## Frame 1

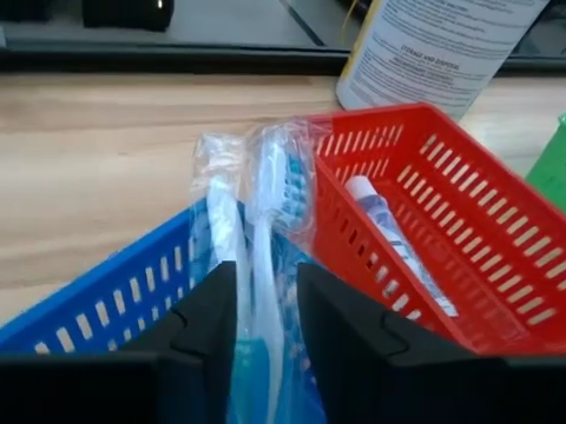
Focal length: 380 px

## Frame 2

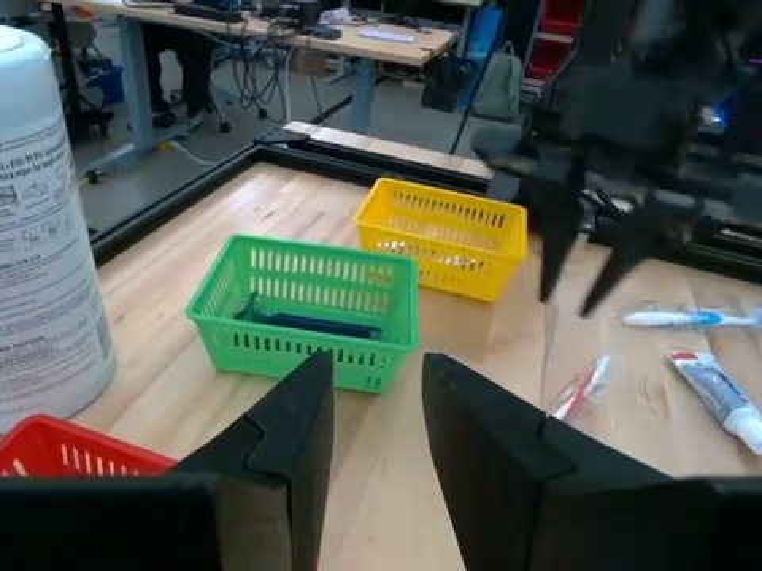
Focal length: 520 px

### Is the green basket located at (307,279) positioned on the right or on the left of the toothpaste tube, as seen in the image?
Left

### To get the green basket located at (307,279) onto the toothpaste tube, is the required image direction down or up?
Down

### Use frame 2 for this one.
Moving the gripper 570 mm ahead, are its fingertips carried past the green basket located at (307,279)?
Yes

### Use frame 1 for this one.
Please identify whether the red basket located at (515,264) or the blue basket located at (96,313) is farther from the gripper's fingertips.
The red basket

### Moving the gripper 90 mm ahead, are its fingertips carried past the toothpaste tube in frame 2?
No

